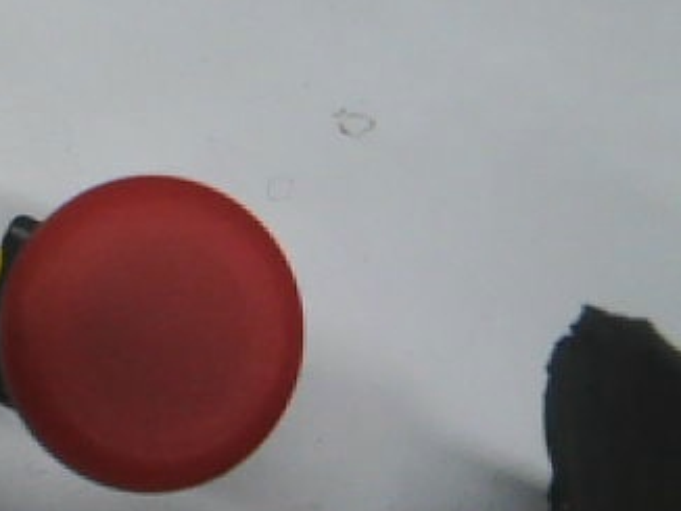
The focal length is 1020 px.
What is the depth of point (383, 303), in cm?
21.6
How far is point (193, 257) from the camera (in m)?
0.129
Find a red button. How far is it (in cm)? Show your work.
Location: (151, 309)
Opposite edges: (150, 178), (150, 491)
Size in pixels = 491 - 178 = 313 px
Actual size ~ 3.8 cm
Distance = focal length * actual size / size in pixels = 1020 * 3.8 / 313 = 12.4 cm
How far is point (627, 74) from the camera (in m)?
0.247
